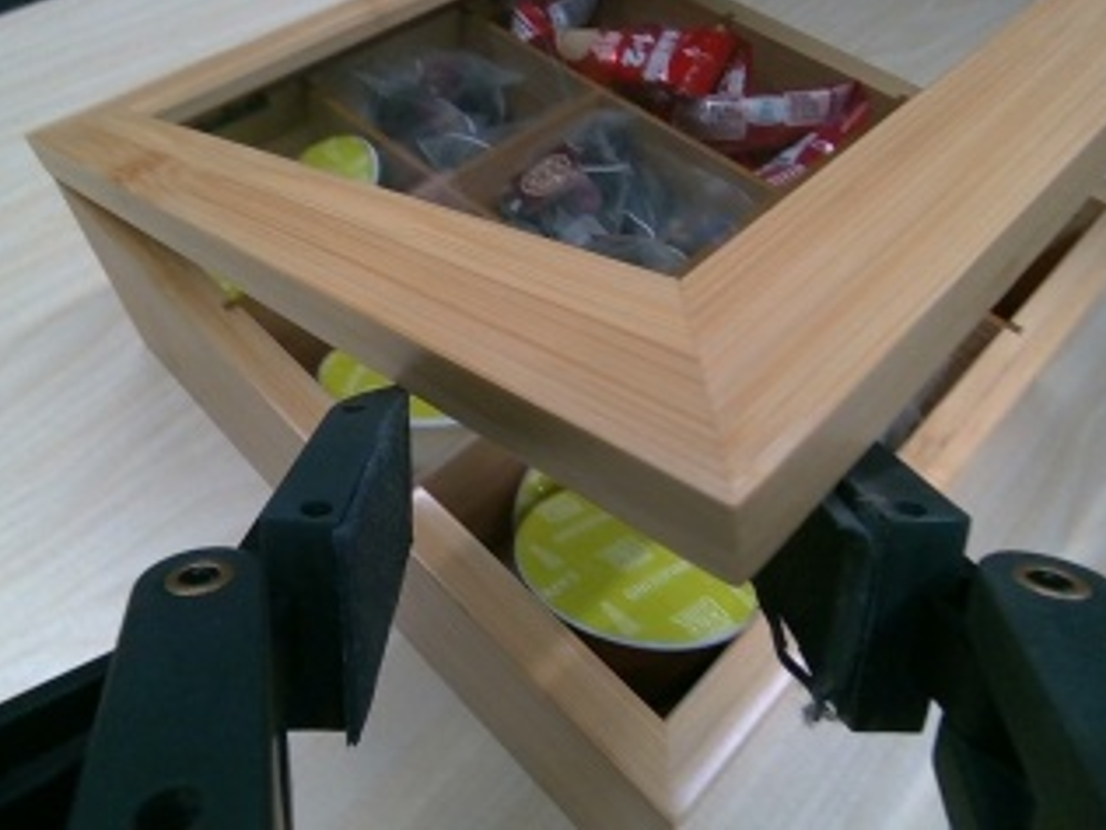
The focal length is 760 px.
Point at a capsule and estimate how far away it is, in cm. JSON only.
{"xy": [631, 576], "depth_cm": 15.3}
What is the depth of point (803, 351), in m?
0.073
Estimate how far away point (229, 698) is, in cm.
5.4
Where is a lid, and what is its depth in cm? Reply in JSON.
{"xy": [614, 358], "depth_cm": 7.8}
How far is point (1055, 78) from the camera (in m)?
0.103
